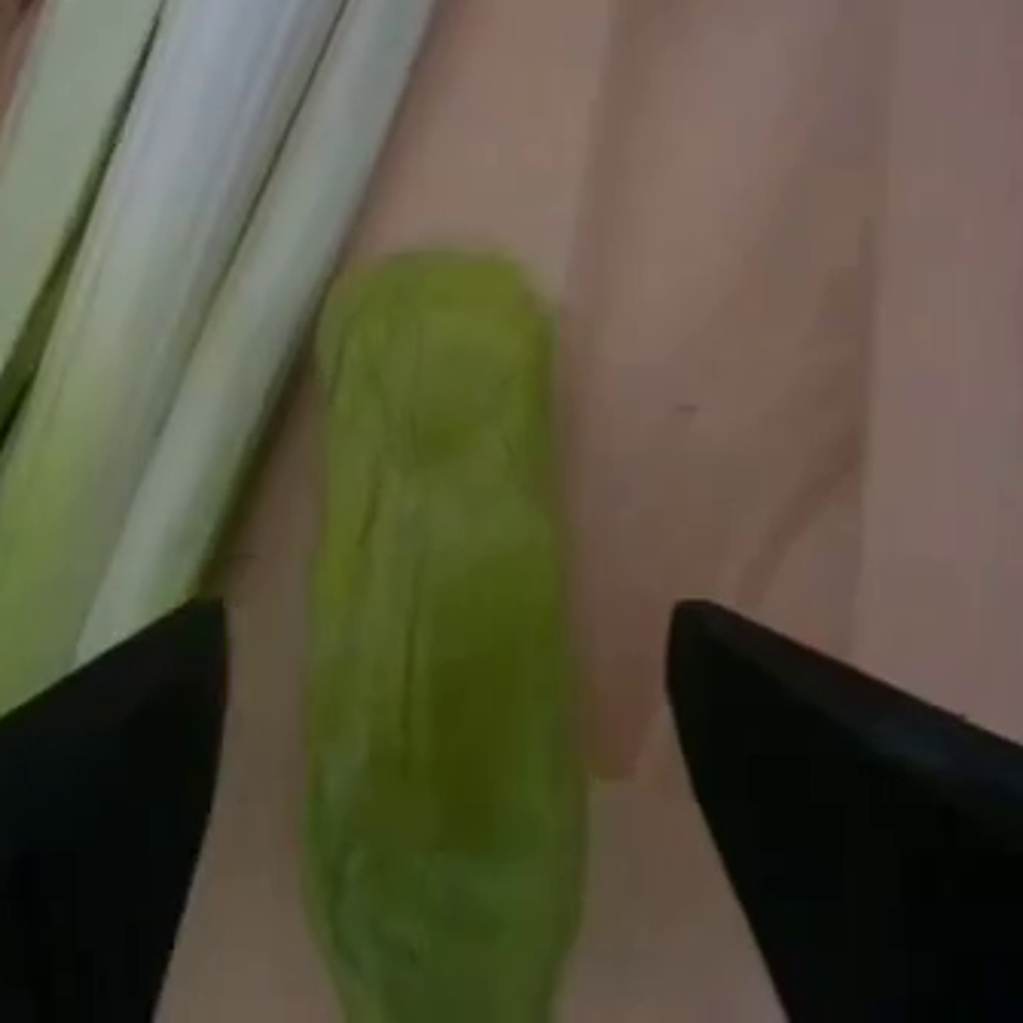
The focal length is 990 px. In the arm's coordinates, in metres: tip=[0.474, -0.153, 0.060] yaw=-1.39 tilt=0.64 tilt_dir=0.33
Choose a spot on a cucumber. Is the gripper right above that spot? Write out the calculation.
Cucumber: at (435, 627)
Spot straight below the gripper: (477, 686)
Offset right in the picture ≈ -0.005 m
Offset up in the picture ≈ 0.009 m
Picture right, in the arm's axes = (cos(yaw), sin(yaw)) = (cos(-1.39), sin(-1.39)) = (0.180, -0.984)
Picture up, in the arm's axes = (-sin(yaw), cos(yaw)) = (0.984, 0.180)
Move = offset right × picture right + offset up × picture up = -0.005 × (0.180, -0.984) + 0.009 × (0.984, 0.180) = (0.008, 0.007) m
Target = tip + move = (0.474, -0.153) + (0.008, 0.007) = (0.482, -0.146) m
Length of the move = √(0.008² + 0.007²) = 0.011 m
Lined up (within 0.02 m)? 0.011 < 0.02, so yes
